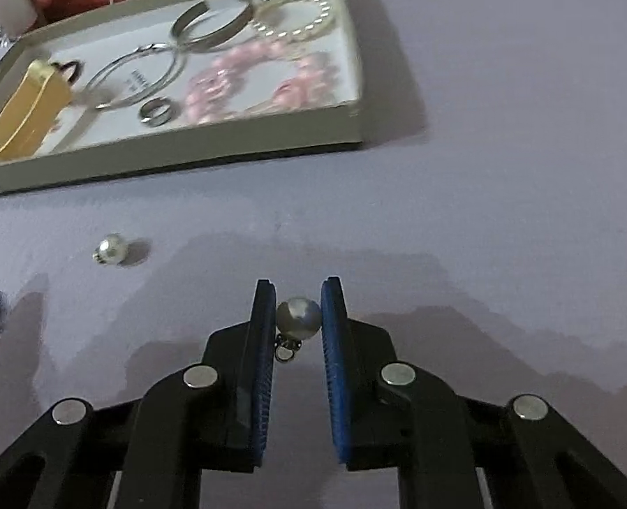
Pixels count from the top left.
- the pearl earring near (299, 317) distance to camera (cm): 12.1
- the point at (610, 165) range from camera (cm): 17.1
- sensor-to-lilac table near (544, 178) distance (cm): 17.4
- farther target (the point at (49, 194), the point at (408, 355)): point at (49, 194)
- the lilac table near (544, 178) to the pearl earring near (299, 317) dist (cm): 13.1
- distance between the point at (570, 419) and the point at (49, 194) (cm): 26.7
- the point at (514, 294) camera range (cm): 14.8
